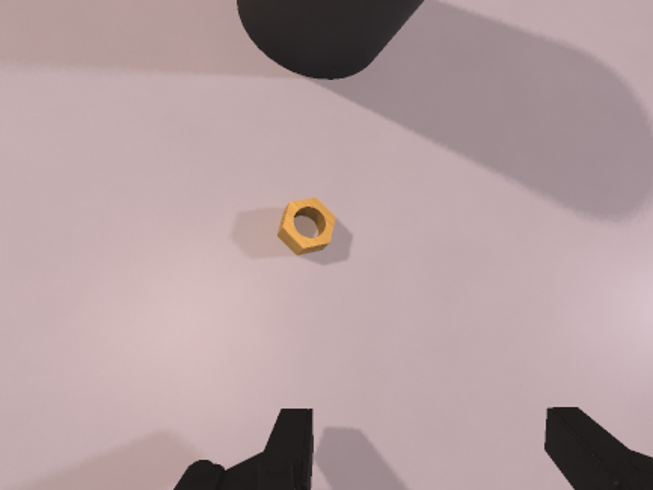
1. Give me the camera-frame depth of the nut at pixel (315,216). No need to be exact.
162 millimeters
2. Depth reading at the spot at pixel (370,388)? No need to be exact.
154 millimeters
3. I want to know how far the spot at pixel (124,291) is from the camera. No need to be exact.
140 millimeters
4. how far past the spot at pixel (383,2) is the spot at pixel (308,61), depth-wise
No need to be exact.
30 millimeters
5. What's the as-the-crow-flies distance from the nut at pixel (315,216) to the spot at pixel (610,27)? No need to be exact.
205 millimeters
